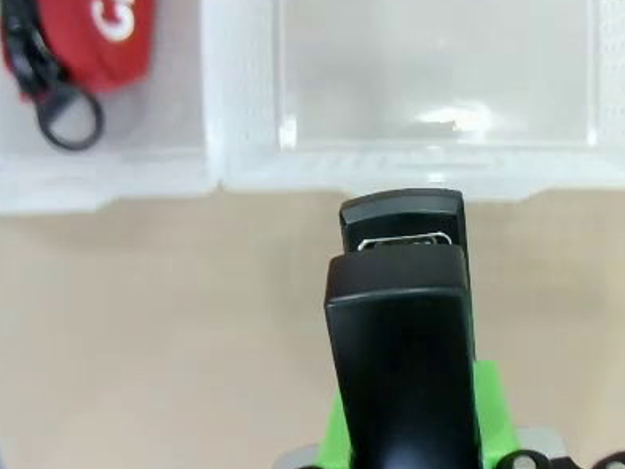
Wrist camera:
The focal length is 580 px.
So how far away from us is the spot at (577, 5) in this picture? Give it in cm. 29.4 centimeters
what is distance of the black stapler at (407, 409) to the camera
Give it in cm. 10.7 centimeters
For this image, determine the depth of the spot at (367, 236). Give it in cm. 14.0 centimeters
